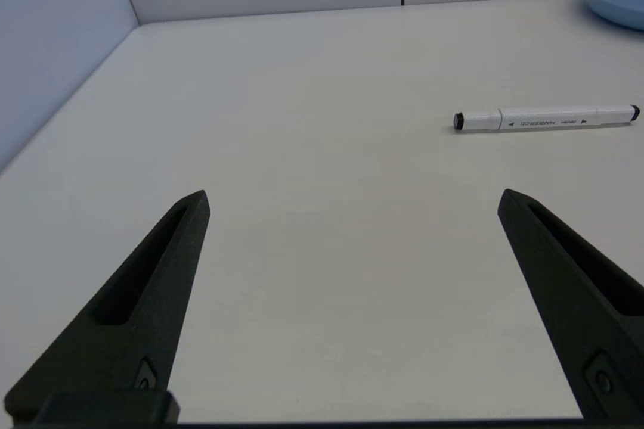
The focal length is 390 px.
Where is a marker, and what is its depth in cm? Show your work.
Position in the image: (545, 118)
Endpoints: (453, 122), (639, 114)
Span in the image = √((639 - 453)² + (122 - 114)²) = 186 px
Physical span ≈ 15.5 cm
Depth = focal length × physical span / span in the image = 390 × 15.5 / 186 = 32.5 cm
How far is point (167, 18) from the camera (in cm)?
59.7
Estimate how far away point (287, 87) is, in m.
0.42
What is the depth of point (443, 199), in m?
0.28
